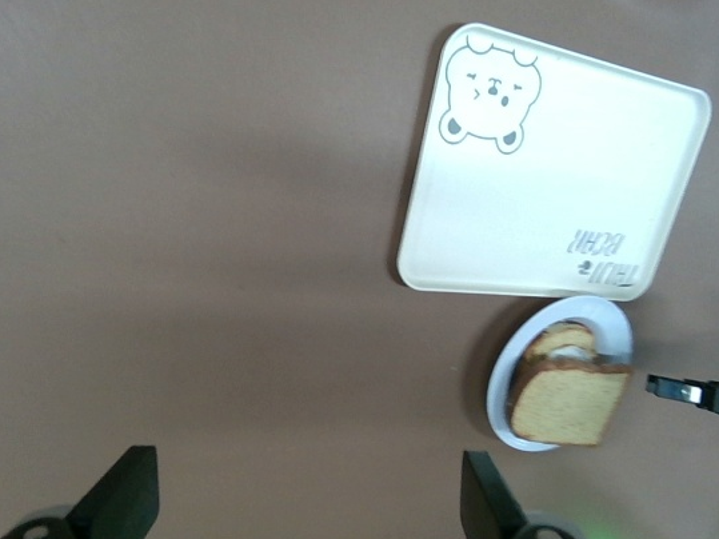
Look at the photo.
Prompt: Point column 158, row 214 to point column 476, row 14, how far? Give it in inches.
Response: 13.8 in.

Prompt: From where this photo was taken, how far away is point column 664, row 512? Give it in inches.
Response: 36.0 in.

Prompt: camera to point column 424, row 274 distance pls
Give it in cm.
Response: 56.3 cm.

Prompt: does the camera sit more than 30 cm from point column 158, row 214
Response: Yes.

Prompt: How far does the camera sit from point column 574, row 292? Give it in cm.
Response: 65.9 cm.

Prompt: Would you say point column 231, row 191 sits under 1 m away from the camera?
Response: Yes.

